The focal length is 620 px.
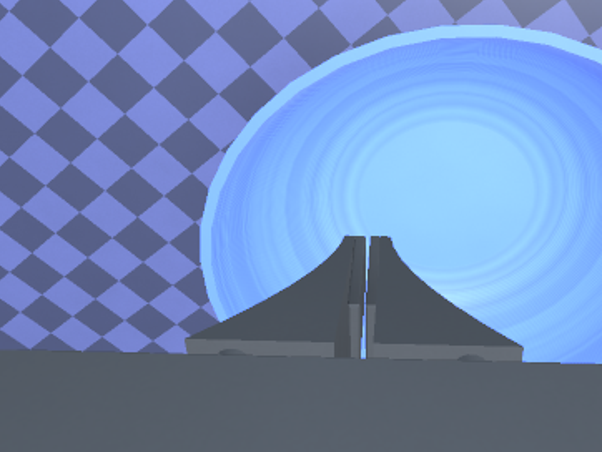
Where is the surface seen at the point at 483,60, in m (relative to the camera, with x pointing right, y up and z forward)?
(0.052, 0.048, 0.173)

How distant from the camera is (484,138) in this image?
0.660 ft

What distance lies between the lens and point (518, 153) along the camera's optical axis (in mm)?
203

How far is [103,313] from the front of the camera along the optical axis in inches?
10.72

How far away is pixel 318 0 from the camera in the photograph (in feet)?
0.61

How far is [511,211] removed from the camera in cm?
21.6

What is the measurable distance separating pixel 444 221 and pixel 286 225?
5.7 cm

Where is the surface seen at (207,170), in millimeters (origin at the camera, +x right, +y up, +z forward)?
(-33, 20, 226)

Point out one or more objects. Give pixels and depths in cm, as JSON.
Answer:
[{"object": "bowl", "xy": [481, 190], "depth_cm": 21.3}]

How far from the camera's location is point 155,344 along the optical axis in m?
0.28

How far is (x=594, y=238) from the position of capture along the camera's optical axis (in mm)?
208

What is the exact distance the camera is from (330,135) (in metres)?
0.20
